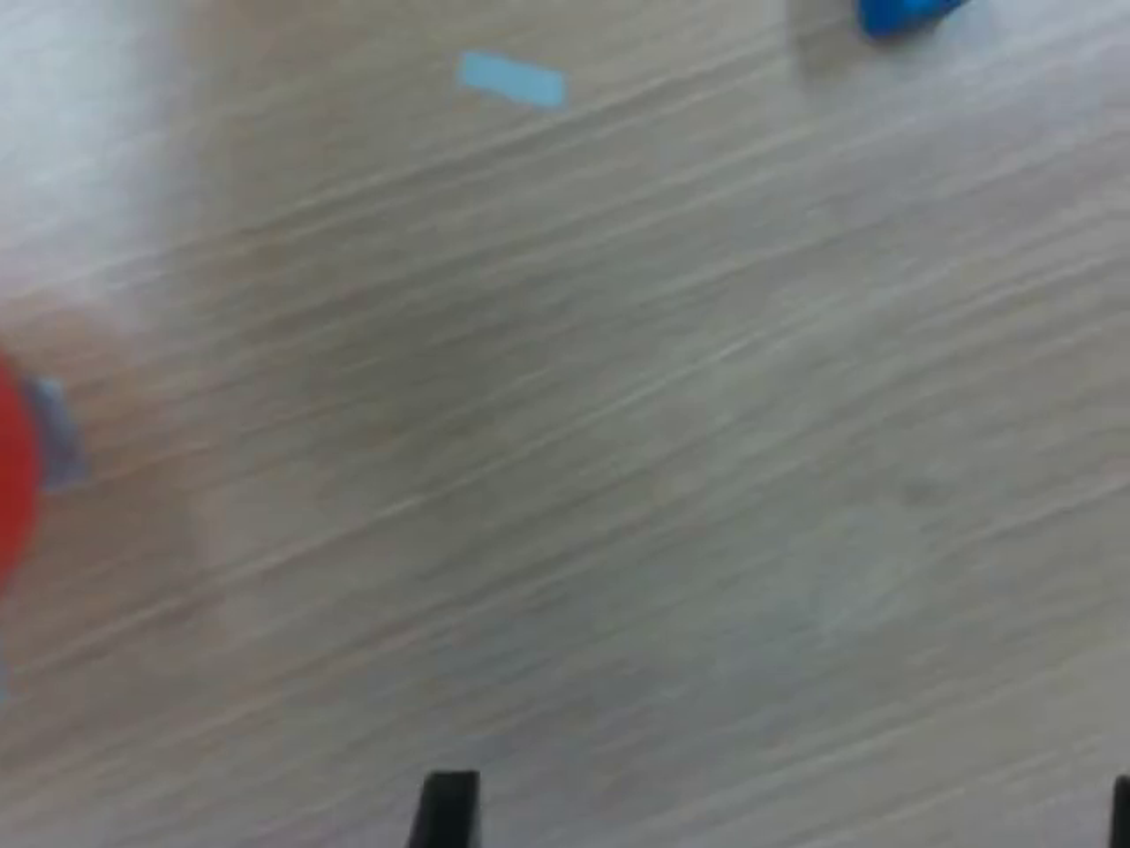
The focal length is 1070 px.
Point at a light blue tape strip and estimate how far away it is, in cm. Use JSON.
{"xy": [527, 83], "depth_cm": 24.2}
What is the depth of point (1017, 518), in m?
0.268
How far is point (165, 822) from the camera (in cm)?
25.2
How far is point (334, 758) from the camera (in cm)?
25.5
